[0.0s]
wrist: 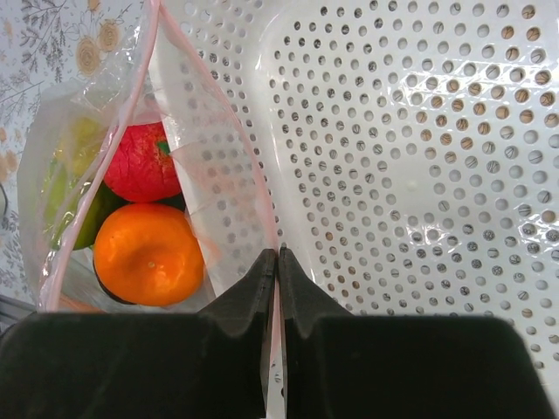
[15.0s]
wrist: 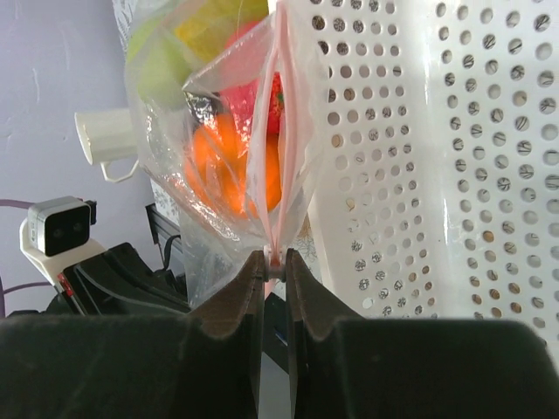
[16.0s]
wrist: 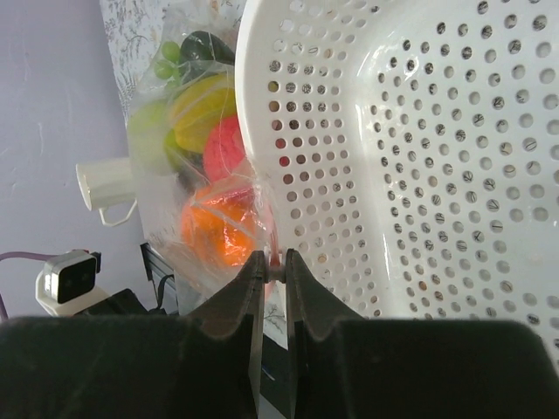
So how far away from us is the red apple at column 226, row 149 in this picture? 0.254 meters
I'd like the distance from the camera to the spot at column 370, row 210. 0.251 meters
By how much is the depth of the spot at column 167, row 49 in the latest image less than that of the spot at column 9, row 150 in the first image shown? 0.165 meters
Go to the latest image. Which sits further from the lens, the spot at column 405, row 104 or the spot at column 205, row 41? The spot at column 205, row 41
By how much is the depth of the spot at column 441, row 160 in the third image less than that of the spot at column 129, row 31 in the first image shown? 0.121 meters
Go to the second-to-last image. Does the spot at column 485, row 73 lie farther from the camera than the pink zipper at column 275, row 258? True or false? True
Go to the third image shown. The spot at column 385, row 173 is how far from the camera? 0.239 meters
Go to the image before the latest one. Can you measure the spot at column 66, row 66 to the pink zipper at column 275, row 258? 0.662 meters
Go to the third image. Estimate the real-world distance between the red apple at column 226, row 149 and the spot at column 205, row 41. 0.117 meters
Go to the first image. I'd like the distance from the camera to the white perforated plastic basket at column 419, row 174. 0.227 meters
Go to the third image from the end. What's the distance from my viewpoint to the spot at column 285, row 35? 0.250 meters
